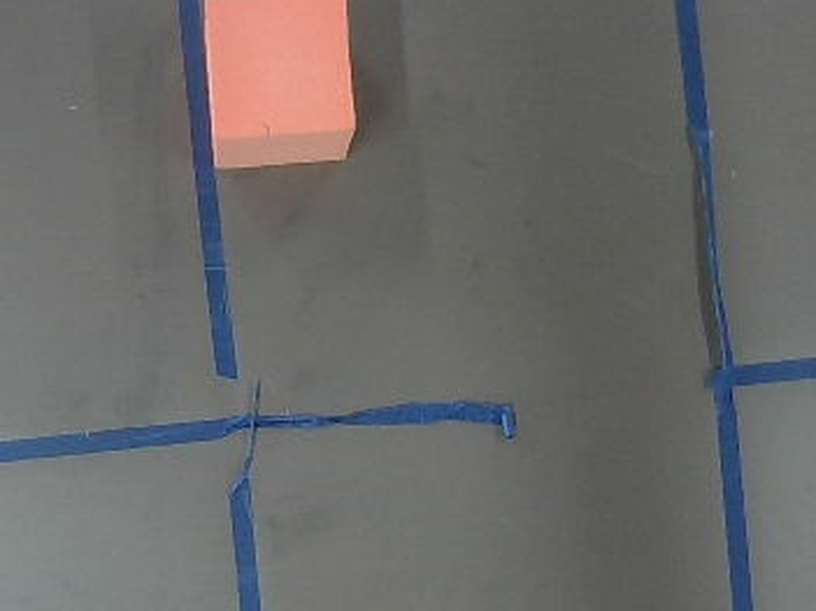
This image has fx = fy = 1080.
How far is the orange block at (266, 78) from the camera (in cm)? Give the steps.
Physical size ~ 6.1 cm
Endpoints: (207, 83), (351, 73)
Size in the image = sqrt((351 - 207)**2 + (83 - 73)**2) = 144 px
Depth = focal length * physical size / size in the image = 1080 * 6.1 / 144 = 45.8 cm
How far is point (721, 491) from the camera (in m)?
0.52
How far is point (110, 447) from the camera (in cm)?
52.0
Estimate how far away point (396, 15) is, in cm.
51.6
